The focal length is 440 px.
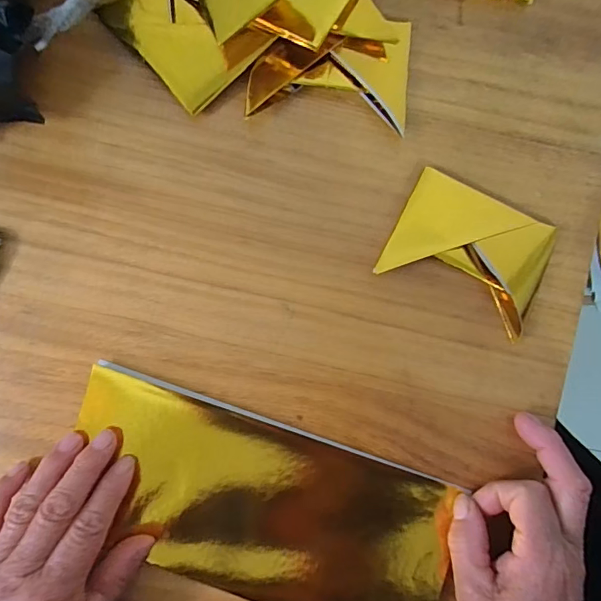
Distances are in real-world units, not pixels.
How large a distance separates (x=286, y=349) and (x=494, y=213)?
155 millimetres

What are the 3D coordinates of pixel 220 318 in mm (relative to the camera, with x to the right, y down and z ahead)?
(-51, 12, 283)

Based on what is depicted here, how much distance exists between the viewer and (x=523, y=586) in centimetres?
22.2

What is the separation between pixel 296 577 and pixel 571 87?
1.169 feet

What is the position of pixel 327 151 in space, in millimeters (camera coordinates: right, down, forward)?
(18, -96, 288)

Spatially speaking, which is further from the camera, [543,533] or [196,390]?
[196,390]

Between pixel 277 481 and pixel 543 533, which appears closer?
pixel 543 533

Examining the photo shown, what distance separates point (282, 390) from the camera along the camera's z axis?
27.9 centimetres

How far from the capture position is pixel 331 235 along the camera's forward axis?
0.28 metres

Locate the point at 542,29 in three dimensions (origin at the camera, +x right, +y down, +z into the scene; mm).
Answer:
(157, -175, 288)

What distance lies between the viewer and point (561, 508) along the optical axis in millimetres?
239

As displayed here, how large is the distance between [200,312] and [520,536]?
0.23m

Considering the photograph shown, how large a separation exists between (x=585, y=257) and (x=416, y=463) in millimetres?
170

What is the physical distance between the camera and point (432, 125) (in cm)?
28.5

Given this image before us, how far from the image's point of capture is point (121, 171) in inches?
11.36

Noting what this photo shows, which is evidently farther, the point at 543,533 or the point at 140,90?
the point at 140,90

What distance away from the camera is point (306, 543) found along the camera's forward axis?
1.848 feet

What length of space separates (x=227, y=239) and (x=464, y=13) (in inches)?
8.37

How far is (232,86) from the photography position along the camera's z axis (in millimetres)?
288

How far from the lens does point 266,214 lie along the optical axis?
28.6 cm

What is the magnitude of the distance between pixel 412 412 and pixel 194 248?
17.5 centimetres
